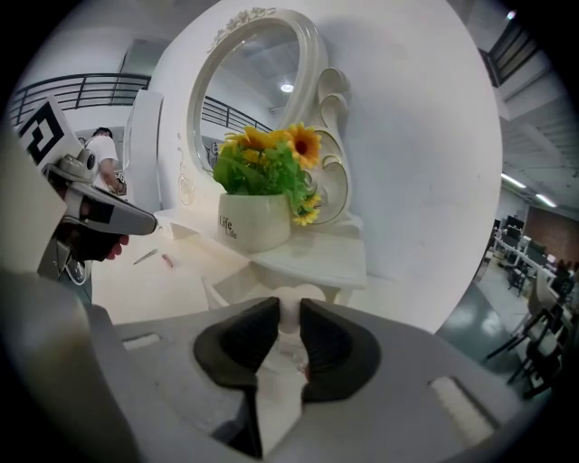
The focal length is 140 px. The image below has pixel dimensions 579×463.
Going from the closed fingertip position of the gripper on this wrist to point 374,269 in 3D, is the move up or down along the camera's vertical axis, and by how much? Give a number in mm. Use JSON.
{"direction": "down", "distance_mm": 29}

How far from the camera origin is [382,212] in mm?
228

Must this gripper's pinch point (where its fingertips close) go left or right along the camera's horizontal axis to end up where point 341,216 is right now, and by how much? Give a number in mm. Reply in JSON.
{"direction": "right", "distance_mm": 97}

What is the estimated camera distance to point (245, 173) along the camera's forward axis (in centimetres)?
15.4

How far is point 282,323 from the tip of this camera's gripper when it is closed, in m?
0.023

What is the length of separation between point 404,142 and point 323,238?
9.06 inches

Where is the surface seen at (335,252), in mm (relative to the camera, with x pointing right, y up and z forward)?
(64, -30, 192)

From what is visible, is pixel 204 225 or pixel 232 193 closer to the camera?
pixel 232 193

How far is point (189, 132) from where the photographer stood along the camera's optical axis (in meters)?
0.372

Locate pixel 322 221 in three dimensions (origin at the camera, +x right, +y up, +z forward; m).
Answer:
(0.058, 0.021, 0.251)

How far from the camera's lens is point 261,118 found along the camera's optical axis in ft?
11.916

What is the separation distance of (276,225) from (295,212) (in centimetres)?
3.3

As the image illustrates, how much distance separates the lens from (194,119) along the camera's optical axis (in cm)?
37.2

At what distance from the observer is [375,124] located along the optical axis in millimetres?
183

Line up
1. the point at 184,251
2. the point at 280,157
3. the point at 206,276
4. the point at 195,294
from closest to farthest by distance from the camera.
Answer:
the point at 280,157 → the point at 195,294 → the point at 206,276 → the point at 184,251

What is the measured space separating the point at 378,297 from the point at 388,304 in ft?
0.076

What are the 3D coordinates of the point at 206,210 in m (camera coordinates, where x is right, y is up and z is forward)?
(-0.300, 0.079, 0.436)

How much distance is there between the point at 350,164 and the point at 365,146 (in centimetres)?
4.1

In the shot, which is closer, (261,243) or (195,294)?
(261,243)

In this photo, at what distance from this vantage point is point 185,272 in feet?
0.846

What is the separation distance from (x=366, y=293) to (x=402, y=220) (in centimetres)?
15.3

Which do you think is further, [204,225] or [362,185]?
[204,225]

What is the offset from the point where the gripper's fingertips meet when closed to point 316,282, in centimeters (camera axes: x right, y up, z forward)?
(3.5, -0.4, 4.0)

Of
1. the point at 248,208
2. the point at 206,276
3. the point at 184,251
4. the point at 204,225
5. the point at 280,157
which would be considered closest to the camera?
the point at 280,157

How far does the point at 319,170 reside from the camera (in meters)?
0.234

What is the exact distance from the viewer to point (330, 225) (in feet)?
0.811

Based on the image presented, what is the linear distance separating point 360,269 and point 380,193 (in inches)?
6.05
